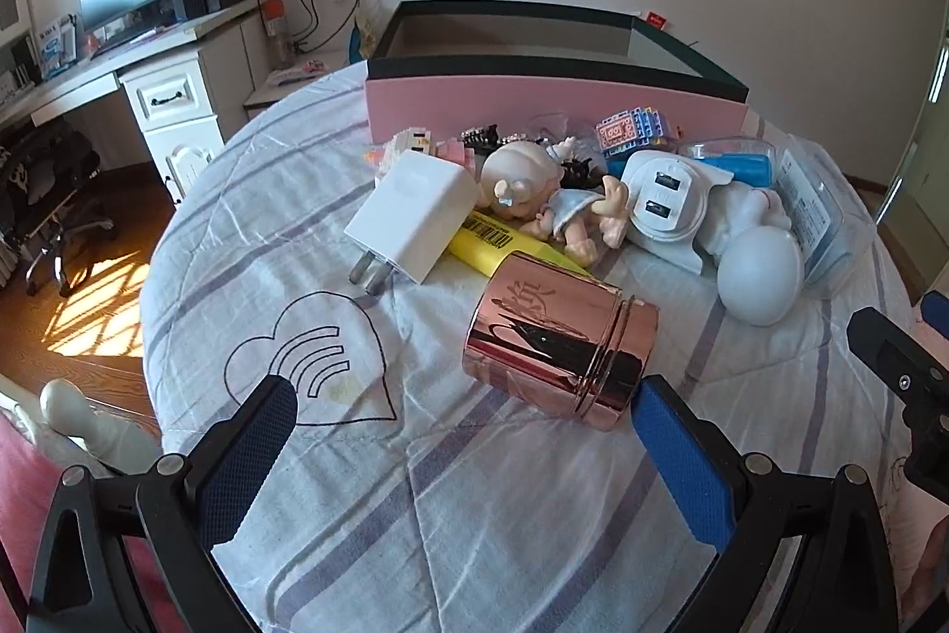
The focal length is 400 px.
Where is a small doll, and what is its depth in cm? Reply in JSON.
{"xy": [522, 174], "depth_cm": 18.2}
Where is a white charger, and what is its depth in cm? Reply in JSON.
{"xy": [416, 210], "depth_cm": 16.1}
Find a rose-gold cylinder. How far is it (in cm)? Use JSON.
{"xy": [558, 340], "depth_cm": 10.9}
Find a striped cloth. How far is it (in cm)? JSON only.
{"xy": [430, 529], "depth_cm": 9.9}
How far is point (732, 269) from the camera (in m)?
0.146
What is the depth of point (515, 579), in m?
0.087
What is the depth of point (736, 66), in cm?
129.4
